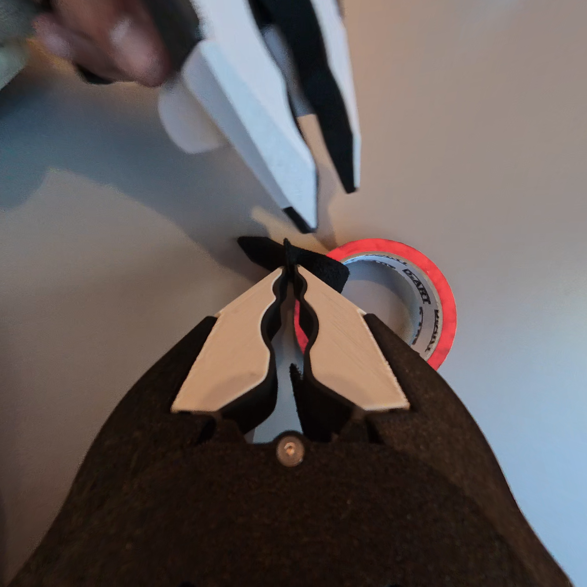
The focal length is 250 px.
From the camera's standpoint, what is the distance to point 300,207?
0.097m

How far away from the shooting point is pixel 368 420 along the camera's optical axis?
0.062 meters

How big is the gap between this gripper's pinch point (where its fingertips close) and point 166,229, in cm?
10.0

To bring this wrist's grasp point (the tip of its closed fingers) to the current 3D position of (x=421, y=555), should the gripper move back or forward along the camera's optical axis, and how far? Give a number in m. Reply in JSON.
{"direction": "back", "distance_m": 0.113}

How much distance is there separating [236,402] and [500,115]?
0.265 m

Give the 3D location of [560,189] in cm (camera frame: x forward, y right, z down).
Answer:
(18.4, 19.9, -7.8)

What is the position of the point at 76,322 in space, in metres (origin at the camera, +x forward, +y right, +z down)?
(0.175, -0.154, 0.020)

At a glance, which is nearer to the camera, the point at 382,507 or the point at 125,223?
the point at 382,507

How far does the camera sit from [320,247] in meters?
0.181

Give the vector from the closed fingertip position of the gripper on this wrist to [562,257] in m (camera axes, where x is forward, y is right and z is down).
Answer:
(0.030, 0.199, -0.011)

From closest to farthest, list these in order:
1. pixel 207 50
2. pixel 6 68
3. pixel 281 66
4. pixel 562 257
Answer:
1. pixel 207 50
2. pixel 281 66
3. pixel 6 68
4. pixel 562 257

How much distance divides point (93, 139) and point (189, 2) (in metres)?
0.177

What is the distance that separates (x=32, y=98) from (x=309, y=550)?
30.1cm

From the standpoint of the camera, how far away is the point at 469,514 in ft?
0.141

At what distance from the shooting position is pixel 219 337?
0.086 metres

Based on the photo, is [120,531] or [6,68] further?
[6,68]

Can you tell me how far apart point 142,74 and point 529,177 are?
250mm

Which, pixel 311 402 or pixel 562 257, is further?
pixel 562 257

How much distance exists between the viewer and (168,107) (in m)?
0.097

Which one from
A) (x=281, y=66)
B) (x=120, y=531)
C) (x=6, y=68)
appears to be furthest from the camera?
(x=6, y=68)

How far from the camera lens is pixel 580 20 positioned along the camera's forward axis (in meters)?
0.188

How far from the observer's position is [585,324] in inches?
7.10

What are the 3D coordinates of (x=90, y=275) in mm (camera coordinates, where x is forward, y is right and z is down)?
(176, -145, -13)

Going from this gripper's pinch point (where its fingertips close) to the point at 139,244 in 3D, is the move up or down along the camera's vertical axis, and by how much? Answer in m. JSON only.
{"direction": "up", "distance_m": 0.021}

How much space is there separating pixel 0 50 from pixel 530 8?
0.360m

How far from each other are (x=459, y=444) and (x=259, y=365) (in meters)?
0.053

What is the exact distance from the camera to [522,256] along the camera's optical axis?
0.182 metres
